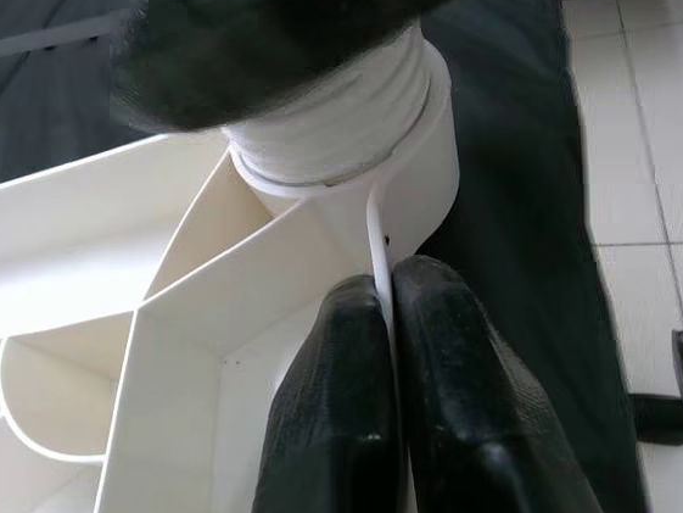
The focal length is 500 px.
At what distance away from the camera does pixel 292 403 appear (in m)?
0.066

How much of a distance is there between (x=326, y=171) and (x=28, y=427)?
10.9 centimetres

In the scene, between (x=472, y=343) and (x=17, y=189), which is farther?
(x=17, y=189)

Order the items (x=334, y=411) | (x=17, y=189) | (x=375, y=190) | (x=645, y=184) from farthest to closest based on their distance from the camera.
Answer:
(x=645, y=184)
(x=17, y=189)
(x=375, y=190)
(x=334, y=411)

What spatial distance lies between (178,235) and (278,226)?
0.132ft

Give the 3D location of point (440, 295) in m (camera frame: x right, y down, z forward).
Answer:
(0.014, 0.005, 0.070)

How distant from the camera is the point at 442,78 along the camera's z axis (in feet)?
0.363

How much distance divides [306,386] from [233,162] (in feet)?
0.300

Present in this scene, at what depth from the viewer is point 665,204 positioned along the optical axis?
817 mm

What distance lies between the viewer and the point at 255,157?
0.378 ft

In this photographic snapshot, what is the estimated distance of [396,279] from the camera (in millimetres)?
85

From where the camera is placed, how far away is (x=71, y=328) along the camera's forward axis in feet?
0.483

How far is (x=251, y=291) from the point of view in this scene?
137 mm

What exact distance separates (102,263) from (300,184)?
113 millimetres

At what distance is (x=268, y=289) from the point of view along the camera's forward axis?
0.138 m

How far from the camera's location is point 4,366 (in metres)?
0.152

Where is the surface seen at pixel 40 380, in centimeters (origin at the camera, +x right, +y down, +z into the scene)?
(-9.1, 3.7, 15.1)

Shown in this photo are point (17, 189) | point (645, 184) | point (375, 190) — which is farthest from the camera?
point (645, 184)

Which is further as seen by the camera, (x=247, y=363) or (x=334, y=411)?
(x=247, y=363)

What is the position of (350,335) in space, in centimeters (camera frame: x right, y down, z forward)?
(0.1, 1.1, 6.9)
